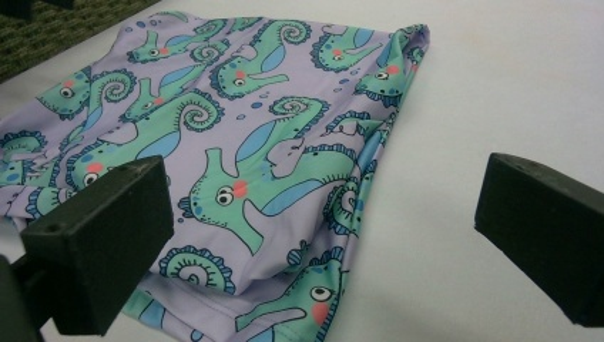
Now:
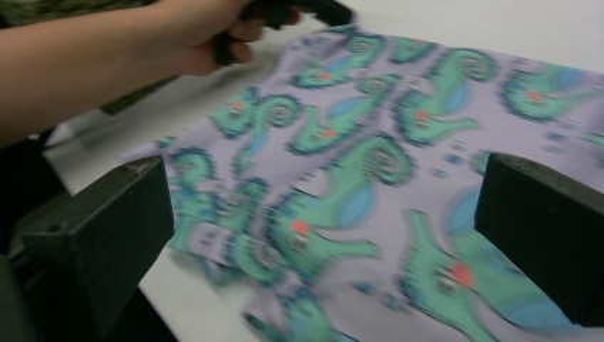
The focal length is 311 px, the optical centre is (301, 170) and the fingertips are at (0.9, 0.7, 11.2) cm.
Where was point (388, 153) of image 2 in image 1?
[202, 106]
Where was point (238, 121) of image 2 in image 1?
[72, 100]
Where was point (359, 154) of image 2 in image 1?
[174, 109]
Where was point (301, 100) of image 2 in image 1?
[136, 74]
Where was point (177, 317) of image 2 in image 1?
out of view
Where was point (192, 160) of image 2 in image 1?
[23, 143]
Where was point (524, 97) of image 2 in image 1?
[328, 54]
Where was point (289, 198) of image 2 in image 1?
[93, 148]
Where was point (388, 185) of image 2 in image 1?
[195, 132]
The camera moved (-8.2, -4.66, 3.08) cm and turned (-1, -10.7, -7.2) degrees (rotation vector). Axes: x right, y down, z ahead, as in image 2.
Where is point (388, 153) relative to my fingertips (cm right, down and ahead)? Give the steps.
In image 1: (202, 106)
Lens distortion: small
Corrected for the turn = (202, 106) rotated by (1, 10.7, 7.2) degrees = (271, 95)
Disparity in x = 271 − 388 = -117 px
Pixels from centre = 271 − 301 = -30 px
Depth = (focal length × move right − pixels from centre × move ahead) / disparity = (311 × (-8.2) − (-30) × 3.08) / (-117) = (-2550.2 − (-92.4)) / (-117) = -2457.8 / (-117) = 21.0 cm
Right of the camera = (x − centre x) × depth / focal length = (388 − 301) × 21.0 / 311 = 5.9 cm
Down from the camera = (y − centre y) × depth / focal length = (153 − 170) × 21.0 / 311 = -1.1 cm
From the fingertips = (right, down, depth) − fingertips = (5.9, -1.1, 21.0) − (0.9, 0.7, 11.2) = (5.0, -1.8, 9.8) cm
Between the fingers? no
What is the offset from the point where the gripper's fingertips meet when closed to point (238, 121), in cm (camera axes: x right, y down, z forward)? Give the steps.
In image 1: (72, 100)
Lens distortion: small
Corrected for the turn = (72, 100) rotated by (1, 10.7, 7.2) degrees = (160, 80)
Disparity in x = 160 − 238 = -78 px
Pixels from centre = 160 − 301 = -141 px
Depth = (focal length × move right − pixels from centre × move ahead) / disparity = (311 × (-8.2) − (-141) × 3.08) / (-78) = (-2550.2 − (-434.28)) / (-78) = -2115.92 / (-78) = 27.1 cm
Right of the camera = (x − centre x) × depth / focal length = (238 − 301) × 27.1 / 311 = -5.5 cm
Down from the camera = (y − centre y) × depth / focal length = (121 − 170) × 27.1 / 311 = -4.3 cm
From the fingertips = (right, down, depth) − fingertips = (-5.5, -4.3, 27.1) − (0.9, 0.7, 11.2) = (-6.4, -5.0, 15.9) cm
Between the fingers? no
